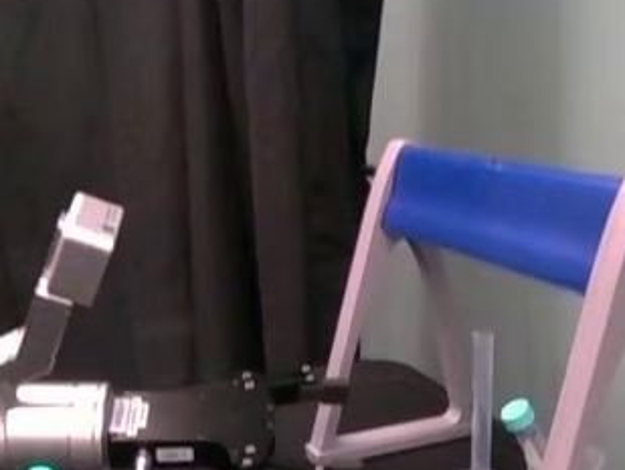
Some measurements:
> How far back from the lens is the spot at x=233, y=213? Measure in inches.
Estimated at 46.2 inches.
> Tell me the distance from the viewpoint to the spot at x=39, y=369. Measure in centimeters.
Somewhere near 45.1 centimeters.
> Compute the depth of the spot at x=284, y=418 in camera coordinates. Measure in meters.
0.795 meters.
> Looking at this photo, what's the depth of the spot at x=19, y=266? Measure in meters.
1.304 meters or so.
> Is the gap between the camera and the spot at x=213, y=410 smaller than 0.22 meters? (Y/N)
N
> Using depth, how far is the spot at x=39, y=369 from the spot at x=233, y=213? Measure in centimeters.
Straight line: 72.9 centimeters.
